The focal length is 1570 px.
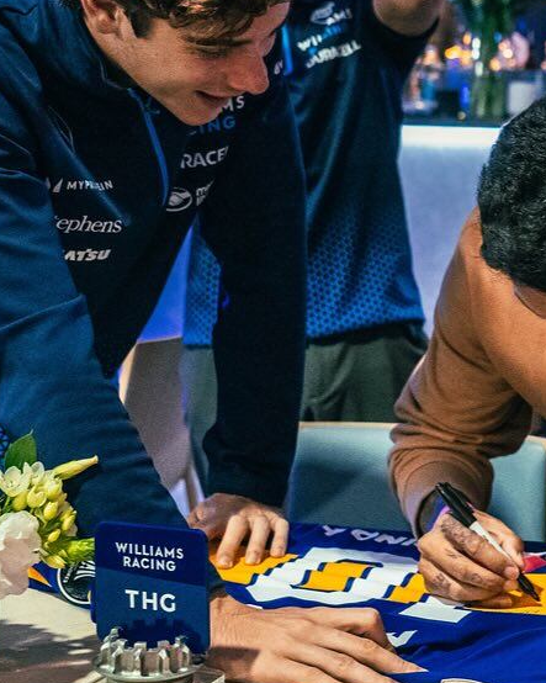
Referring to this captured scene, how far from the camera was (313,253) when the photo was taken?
9.21 ft

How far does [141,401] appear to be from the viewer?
3.02 m

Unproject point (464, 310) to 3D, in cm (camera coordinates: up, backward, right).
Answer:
(4, -180, 22)

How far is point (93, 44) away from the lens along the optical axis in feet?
5.03

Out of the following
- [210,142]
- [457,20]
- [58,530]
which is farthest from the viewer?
[457,20]

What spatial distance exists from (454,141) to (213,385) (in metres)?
2.93

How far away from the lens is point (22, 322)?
1443mm

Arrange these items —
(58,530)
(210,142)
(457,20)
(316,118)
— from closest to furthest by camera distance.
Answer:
(58,530), (210,142), (316,118), (457,20)

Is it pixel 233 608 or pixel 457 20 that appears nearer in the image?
pixel 233 608

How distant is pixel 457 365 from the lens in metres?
1.84

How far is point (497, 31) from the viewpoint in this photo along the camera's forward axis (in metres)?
5.49

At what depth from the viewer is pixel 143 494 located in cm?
144

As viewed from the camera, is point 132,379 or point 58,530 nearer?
point 58,530

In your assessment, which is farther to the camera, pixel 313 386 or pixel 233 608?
pixel 313 386

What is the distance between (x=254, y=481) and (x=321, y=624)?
1.61 ft

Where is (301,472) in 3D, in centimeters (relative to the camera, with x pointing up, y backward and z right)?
(-19, -236, 4)

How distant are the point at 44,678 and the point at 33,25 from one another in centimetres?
62

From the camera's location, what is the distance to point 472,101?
5.59m

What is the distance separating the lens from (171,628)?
1361mm

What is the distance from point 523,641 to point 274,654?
0.76ft

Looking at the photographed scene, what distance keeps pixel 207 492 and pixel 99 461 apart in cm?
58

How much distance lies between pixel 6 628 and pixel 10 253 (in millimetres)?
371

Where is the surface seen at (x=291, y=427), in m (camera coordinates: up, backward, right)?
(-0.10, -1.91, 0.02)
